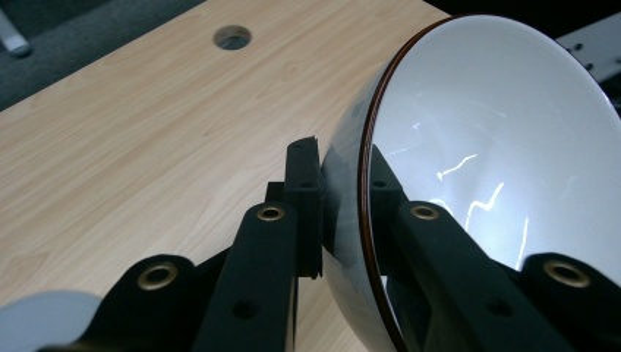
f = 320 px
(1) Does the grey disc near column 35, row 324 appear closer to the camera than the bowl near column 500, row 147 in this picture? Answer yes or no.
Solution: no
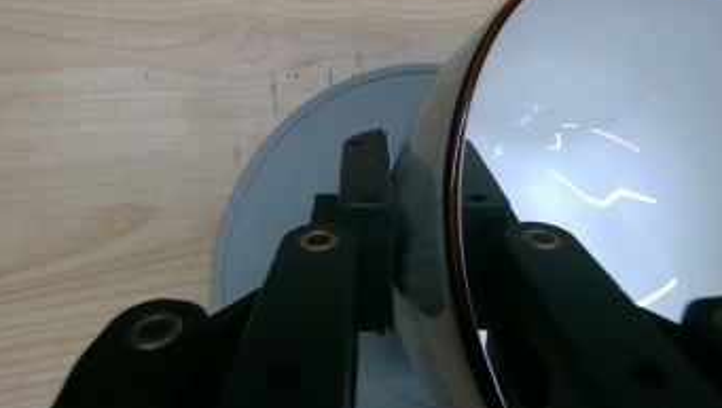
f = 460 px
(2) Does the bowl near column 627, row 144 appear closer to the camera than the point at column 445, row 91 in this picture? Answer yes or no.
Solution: no
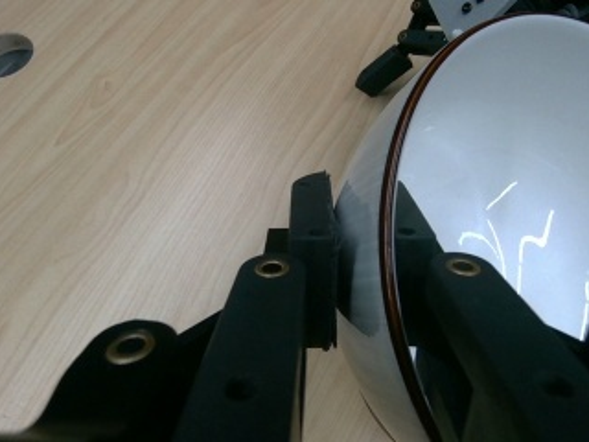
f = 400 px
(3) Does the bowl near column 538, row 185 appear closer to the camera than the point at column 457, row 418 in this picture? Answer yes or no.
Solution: no
